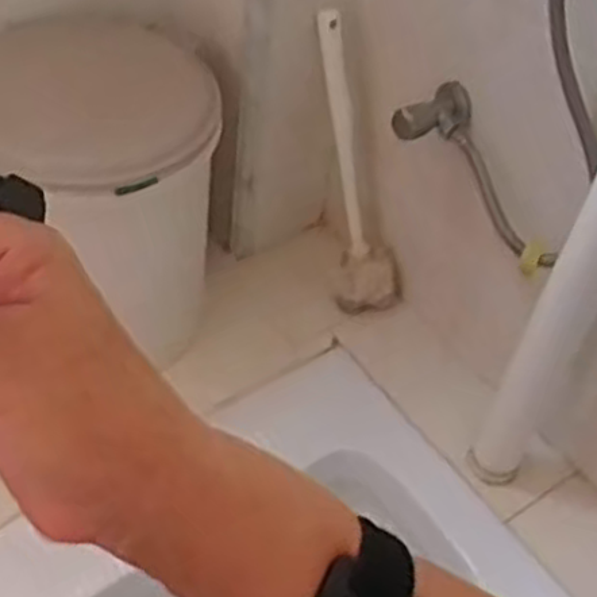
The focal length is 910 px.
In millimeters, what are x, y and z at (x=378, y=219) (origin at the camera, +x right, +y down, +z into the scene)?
(95, -95, 1084)

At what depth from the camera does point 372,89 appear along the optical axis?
3.360 ft

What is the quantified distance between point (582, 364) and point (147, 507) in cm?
73.0

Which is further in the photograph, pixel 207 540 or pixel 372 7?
pixel 372 7

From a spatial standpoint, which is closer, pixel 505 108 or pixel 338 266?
pixel 505 108

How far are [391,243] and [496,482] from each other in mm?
295

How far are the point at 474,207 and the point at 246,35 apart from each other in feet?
0.97

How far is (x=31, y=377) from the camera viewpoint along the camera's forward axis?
0.766 feet

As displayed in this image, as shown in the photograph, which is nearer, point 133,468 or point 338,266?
point 133,468

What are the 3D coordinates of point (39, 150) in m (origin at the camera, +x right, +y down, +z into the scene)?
(-0.226, -0.129, 0.787)

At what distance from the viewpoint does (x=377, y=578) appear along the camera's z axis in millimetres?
286

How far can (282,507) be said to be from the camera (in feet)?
0.90

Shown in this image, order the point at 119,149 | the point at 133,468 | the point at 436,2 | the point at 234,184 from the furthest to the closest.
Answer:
the point at 234,184, the point at 436,2, the point at 119,149, the point at 133,468

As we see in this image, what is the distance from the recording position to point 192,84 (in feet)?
2.84

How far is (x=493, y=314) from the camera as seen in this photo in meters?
0.99

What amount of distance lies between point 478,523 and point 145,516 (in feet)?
2.42

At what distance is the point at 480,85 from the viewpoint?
0.89m

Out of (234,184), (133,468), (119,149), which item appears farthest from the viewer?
(234,184)

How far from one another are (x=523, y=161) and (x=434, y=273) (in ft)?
0.65

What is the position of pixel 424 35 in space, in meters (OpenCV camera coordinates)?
(0.130, -0.271, 0.929)

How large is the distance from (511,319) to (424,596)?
2.323ft

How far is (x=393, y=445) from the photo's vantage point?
37.69 inches

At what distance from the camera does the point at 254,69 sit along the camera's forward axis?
0.96 metres
